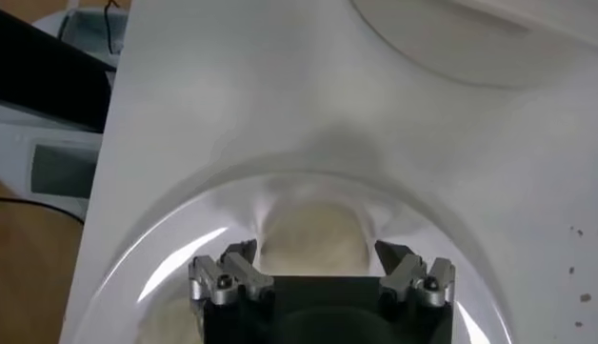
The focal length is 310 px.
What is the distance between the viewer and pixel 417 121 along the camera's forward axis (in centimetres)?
26.4

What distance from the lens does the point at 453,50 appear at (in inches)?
10.37

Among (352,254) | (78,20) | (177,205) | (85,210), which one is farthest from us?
(78,20)

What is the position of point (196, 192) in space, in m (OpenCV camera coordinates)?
(-0.084, 0.017, 0.257)

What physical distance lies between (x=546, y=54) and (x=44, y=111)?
85.0 cm

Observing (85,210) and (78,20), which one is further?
(78,20)

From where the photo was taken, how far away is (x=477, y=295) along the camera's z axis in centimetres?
22.1

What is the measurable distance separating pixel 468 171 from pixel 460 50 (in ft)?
0.336

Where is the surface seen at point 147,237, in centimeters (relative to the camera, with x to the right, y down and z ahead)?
(-11.0, 4.8, 22.6)

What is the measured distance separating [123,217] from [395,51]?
0.271 m

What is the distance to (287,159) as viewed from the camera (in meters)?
0.261

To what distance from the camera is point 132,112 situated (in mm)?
269

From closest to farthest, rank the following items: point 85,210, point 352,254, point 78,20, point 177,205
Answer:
point 352,254 < point 177,205 < point 85,210 < point 78,20

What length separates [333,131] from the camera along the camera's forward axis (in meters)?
0.264

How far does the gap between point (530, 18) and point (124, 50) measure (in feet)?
0.976

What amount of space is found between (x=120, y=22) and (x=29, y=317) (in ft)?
3.070

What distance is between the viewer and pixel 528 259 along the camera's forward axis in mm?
247

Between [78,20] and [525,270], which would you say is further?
[78,20]

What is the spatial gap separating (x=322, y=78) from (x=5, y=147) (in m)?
0.928

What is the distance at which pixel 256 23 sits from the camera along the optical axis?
27.9 centimetres

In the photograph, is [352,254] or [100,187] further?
[100,187]

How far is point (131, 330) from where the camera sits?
0.752ft

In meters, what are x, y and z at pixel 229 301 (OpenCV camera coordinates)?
(-0.032, 0.060, 0.144)
